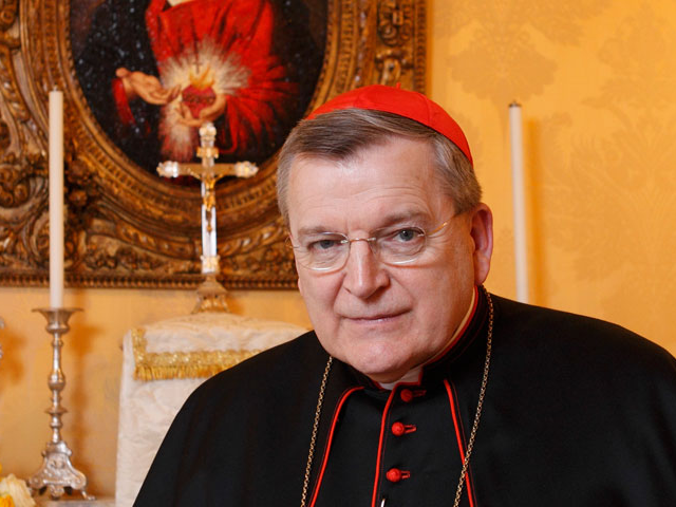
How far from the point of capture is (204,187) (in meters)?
3.24

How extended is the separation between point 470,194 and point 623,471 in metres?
0.59

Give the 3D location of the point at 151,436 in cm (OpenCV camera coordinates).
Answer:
(-54, 53, 273)

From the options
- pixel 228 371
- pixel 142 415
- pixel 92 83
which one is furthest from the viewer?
pixel 92 83

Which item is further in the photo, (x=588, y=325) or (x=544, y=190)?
(x=544, y=190)

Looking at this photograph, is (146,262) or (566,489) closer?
(566,489)

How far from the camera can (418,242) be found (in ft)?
5.87

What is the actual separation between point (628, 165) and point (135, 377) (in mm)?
2104

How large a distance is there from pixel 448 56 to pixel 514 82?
0.28 meters

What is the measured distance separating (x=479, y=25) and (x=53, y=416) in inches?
83.9

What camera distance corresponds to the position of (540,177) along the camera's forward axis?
3.70 metres

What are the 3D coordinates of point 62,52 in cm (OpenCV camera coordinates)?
(-94, -69, 324)

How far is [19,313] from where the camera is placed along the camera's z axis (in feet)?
10.5

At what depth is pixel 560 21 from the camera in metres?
3.76

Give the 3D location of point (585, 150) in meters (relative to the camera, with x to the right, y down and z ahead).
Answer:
(0.96, -0.40, 3.72)

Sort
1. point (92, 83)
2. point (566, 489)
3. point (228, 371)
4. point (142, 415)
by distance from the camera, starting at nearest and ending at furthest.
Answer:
point (566, 489) < point (228, 371) < point (142, 415) < point (92, 83)

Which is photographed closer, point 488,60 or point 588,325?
point 588,325

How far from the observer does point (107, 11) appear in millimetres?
3302

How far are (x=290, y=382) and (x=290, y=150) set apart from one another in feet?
1.96

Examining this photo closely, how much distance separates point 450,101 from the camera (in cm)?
364

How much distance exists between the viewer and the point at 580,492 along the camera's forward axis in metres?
1.75

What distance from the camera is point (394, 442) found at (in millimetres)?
1926

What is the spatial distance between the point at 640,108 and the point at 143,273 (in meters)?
2.02
